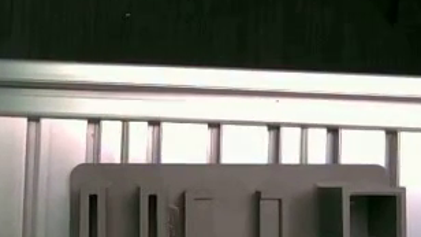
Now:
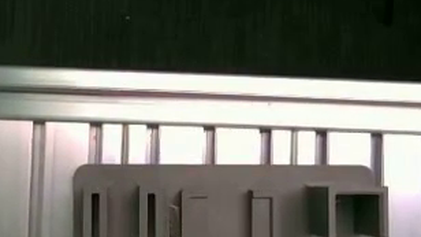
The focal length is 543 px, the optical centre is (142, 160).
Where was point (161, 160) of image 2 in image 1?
[163, 160]
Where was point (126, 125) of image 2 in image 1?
[126, 122]
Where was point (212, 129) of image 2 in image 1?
[217, 126]
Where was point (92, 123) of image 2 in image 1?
[90, 120]
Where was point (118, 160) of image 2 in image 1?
[117, 159]
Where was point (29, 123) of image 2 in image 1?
[23, 120]
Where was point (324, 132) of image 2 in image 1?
[336, 129]
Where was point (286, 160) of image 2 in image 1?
[295, 159]
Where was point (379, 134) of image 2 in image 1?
[394, 132]
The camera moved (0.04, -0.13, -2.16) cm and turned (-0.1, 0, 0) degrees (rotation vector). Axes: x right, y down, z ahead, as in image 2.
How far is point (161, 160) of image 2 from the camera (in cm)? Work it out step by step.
Match in image 1: (163, 160)
Lens distortion: small
With the camera's turn undone = (163, 160) rotated by (0.1, 0, 0) degrees = (163, 159)
Shift in x = 163 − 161 = 2 px, too small to triangulate
Depth by eye ≈ 37.4 cm
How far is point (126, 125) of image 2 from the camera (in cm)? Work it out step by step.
Match in image 1: (126, 122)
Lens distortion: small
With the camera's turn undone = (126, 122) rotated by (0.1, 0, 0) degrees = (126, 121)
Shift in y = 121 − 125 = -4 px, too small to triangulate
Depth by eye ≈ 37.7 cm
